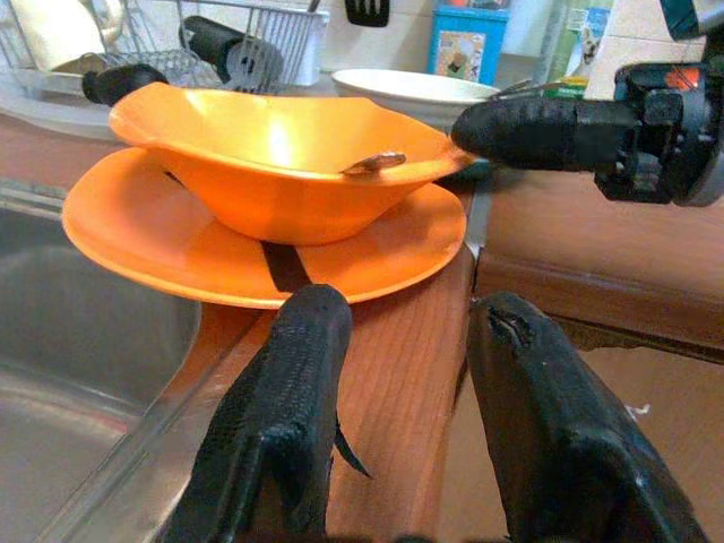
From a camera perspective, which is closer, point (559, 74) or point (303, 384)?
point (303, 384)

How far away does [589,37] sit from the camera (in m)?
0.609

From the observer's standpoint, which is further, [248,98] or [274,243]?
[248,98]

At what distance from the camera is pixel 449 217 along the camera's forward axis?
11.52 inches

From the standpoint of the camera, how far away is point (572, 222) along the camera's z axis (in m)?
0.357

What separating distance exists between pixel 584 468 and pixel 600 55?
2.279 ft

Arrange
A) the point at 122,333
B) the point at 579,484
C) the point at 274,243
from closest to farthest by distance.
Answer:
the point at 579,484 → the point at 274,243 → the point at 122,333

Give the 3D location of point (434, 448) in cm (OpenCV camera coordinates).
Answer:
(2.5, 6.2, 16.0)

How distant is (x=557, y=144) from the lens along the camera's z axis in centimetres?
18.7

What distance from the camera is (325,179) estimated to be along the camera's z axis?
17.9cm

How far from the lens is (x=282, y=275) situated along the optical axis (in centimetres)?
21.7

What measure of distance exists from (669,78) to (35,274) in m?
0.363

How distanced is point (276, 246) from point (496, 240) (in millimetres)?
153

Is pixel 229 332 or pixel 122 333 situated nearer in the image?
pixel 229 332

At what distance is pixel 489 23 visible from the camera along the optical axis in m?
0.612

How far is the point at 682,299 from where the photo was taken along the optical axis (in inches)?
10.99

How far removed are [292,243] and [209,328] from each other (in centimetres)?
6.9

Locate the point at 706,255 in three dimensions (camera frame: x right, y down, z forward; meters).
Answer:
(0.249, -0.012, 0.330)

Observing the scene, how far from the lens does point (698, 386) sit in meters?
0.321

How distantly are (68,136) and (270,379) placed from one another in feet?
1.503

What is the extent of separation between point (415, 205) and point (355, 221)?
0.086m

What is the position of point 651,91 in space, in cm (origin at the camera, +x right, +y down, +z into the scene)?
(11.5, -7.3, 18.2)

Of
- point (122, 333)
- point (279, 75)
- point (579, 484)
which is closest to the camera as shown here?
point (579, 484)
